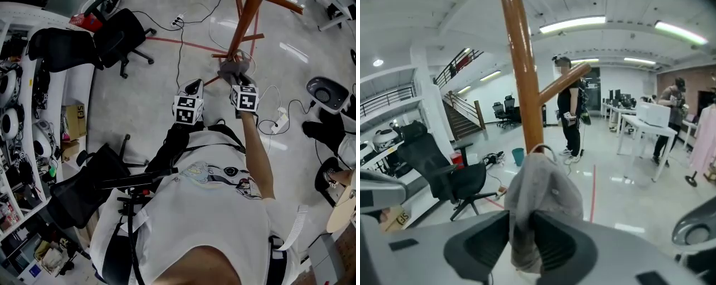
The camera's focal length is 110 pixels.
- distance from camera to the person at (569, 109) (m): 1.49
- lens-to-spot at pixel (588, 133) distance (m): 3.04
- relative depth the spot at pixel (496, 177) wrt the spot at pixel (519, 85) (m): 1.43
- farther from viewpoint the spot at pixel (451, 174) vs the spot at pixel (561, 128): spot at pixel (561, 128)
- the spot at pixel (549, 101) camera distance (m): 3.90
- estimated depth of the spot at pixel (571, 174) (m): 1.49
